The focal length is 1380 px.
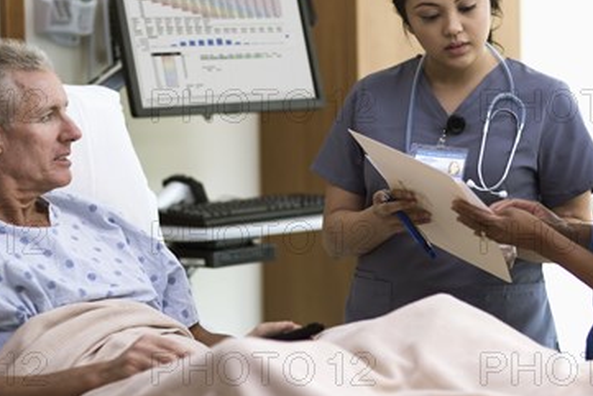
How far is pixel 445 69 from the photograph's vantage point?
100 inches

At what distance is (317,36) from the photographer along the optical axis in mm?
3994

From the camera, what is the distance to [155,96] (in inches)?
135

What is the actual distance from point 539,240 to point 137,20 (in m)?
1.58

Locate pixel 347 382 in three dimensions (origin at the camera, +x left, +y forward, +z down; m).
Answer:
(-0.07, 1.84, 0.24)

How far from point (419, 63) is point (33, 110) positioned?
728 millimetres

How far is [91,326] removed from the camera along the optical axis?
2215 millimetres

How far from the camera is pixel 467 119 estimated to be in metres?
2.52

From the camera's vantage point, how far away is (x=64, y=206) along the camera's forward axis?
8.28ft

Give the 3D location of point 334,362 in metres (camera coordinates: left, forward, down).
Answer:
(-0.05, 1.90, 0.23)

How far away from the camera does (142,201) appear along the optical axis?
269cm

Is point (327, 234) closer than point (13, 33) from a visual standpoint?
Yes

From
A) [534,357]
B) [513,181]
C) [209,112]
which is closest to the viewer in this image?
[534,357]

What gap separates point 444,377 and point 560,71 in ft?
11.3

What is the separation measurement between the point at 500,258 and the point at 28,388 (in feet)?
2.61

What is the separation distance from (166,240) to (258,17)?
685mm

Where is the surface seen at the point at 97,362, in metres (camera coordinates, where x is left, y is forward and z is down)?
(0.30, 2.09, 0.25)

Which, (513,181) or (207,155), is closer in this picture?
(513,181)

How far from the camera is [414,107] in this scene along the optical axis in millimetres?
2566

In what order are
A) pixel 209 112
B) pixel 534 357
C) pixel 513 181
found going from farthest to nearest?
pixel 209 112
pixel 513 181
pixel 534 357

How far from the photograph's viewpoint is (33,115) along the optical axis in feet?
7.90

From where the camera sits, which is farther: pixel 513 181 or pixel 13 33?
pixel 13 33

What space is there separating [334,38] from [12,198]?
5.64ft
